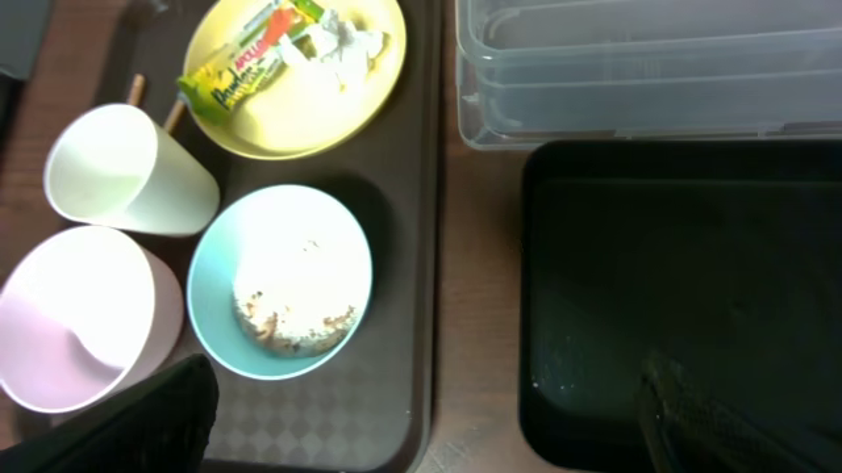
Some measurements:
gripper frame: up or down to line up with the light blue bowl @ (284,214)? Down.
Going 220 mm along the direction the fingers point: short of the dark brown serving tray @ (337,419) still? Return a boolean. False
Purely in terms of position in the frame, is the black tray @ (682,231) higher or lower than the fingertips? Higher.
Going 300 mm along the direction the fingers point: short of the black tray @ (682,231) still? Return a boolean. False
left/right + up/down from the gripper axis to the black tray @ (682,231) Right: 17.1 cm, then down: 4.1 cm.
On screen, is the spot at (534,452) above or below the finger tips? Below.
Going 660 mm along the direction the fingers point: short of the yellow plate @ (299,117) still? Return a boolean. False
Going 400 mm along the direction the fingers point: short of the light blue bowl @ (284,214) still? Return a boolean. False
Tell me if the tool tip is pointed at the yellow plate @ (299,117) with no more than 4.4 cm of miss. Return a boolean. False
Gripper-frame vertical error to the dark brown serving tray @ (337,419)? Down: 15.6 cm.
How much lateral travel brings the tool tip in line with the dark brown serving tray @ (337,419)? Left: 5.3 cm.
